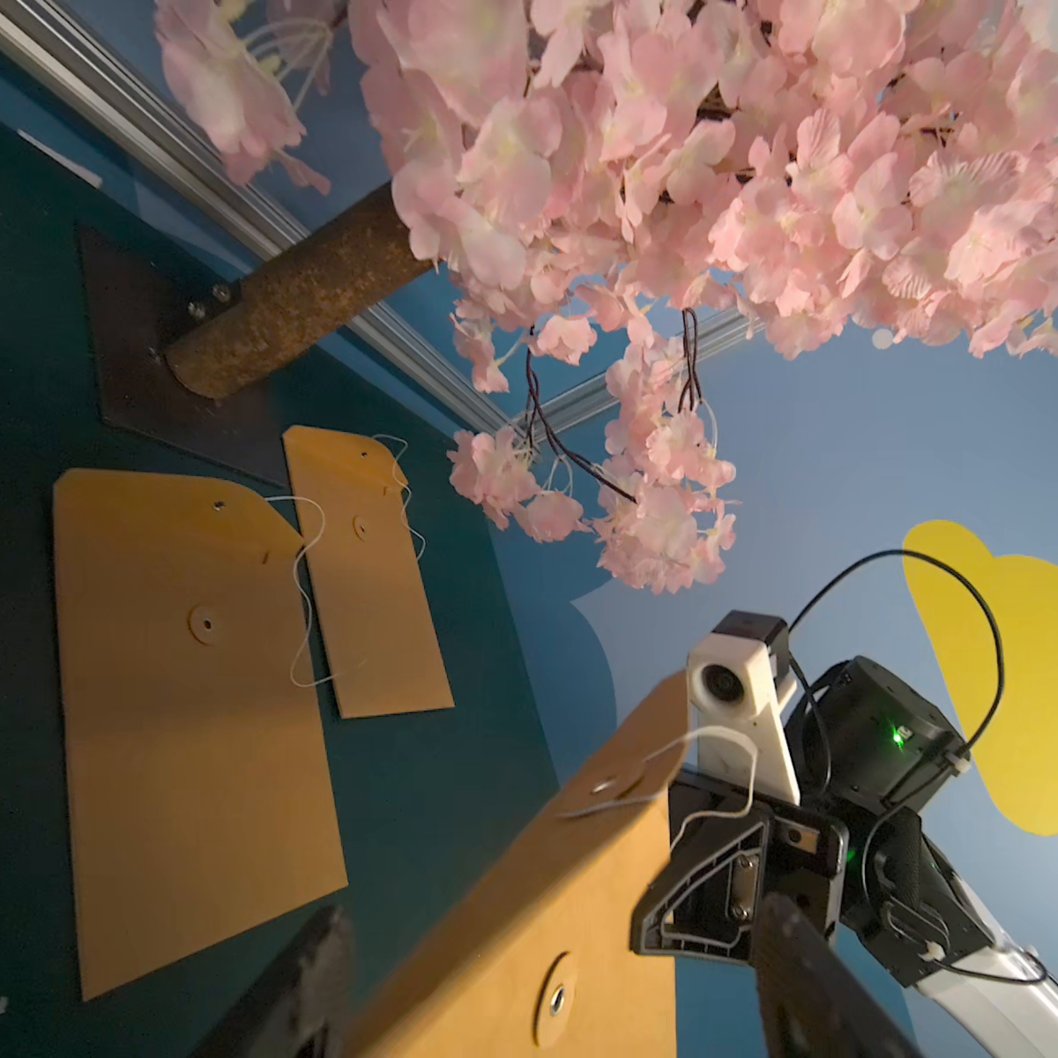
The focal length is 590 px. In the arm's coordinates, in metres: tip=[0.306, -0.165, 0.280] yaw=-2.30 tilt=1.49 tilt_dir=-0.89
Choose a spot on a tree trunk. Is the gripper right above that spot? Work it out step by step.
Tree trunk: pixel (352, 262)
Going straight down, the gripper lands: left of the picture
Error right in the picture ≈ -0.075 m (measured in the arm's xy plane; from this camera angle, the point appears right of the landing spot)
Error up in the picture ≈ 0.348 m
Picture right, in the arm's axes = (cos(yaw), sin(yaw)) = (cos(-2.30), sin(-2.30)) = (-0.666, -0.746)
Picture up, in the arm's axes = (-sin(yaw), cos(yaw)) = (0.746, -0.666)
Move = error right * picture right + error up * picture up = -0.075 * (-0.666, -0.746) + 0.348 * (0.746, -0.666) = (0.310, -0.176) m
Target = tip + move = (0.306, -0.165) + (0.310, -0.176) = (0.616, -0.341) m
Distance to move = sqrt(0.310^2 + (-0.176)^2) = 0.356 m
Lined up (within 0.02 m)? 0.356 >= 0.02, so no
